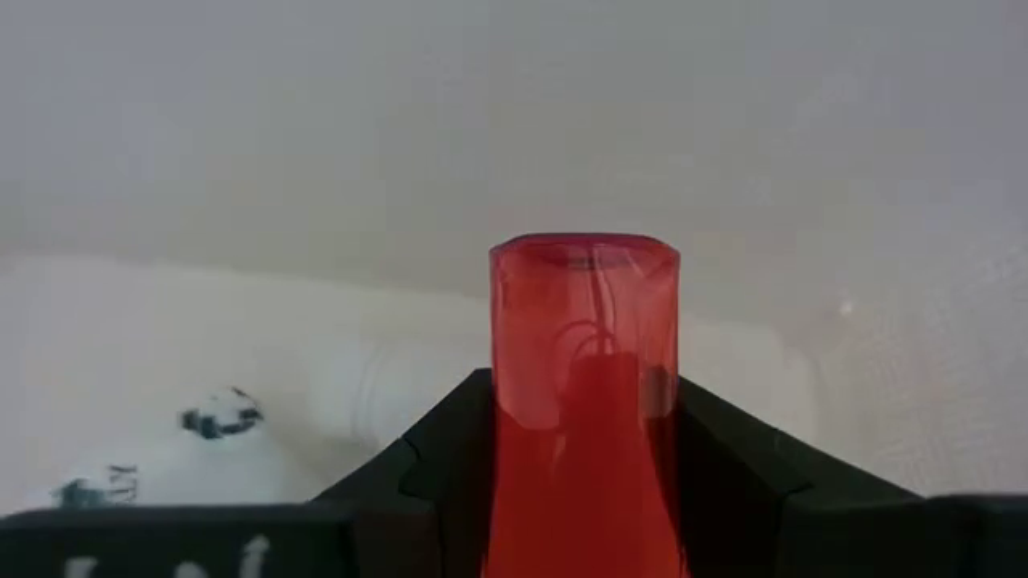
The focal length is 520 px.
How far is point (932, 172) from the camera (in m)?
0.248
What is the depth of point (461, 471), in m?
0.069
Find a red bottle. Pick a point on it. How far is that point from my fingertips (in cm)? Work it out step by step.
Where the fingertips would meet: at (566, 385), depth ≈ 11.0 cm
Red bottle: at (583, 524), depth ≈ 8.4 cm
Ahead = object depth - fingertip depth = 8.4 - 11.0 = -2.6 cm
Right of the fingertips ≈ 0.0 cm
Down from the fingertips ≈ 1.8 cm
Straight-line distance = √(ahead² + right² + down²) = √((-2.6)² + 0.0² + 1.8²) = 3.2 cm
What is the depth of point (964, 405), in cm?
19.9
